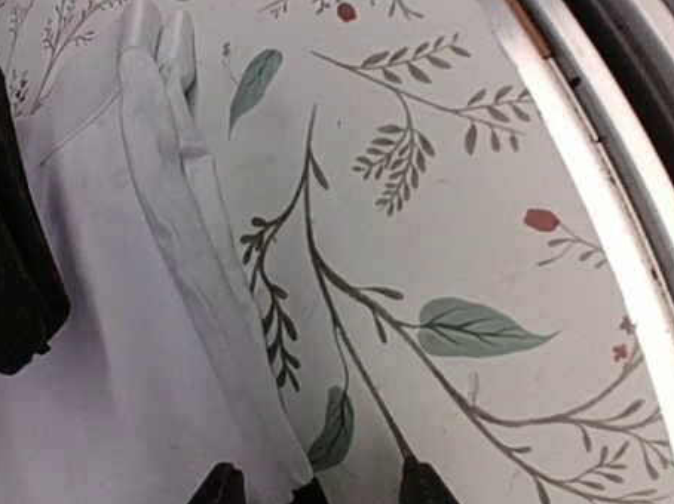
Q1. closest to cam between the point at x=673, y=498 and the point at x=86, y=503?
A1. point at x=673, y=498

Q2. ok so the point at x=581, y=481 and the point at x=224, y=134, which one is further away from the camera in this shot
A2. point at x=224, y=134

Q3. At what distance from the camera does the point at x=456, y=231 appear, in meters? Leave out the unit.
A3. 0.126

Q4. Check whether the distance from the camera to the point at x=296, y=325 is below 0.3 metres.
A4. yes

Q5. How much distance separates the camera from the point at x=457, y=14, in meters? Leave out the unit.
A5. 0.136

